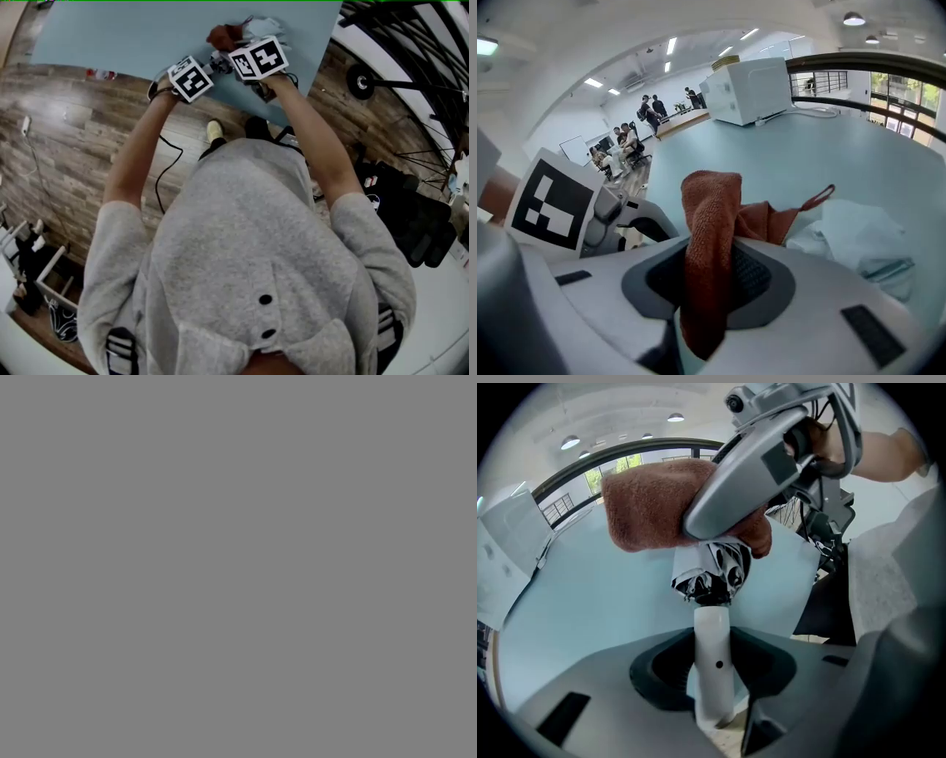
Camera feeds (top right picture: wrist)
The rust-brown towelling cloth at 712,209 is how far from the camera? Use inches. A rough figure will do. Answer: approximately 4 in
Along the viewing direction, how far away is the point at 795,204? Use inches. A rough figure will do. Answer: approximately 7 in
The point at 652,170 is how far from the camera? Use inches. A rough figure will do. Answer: approximately 19 in
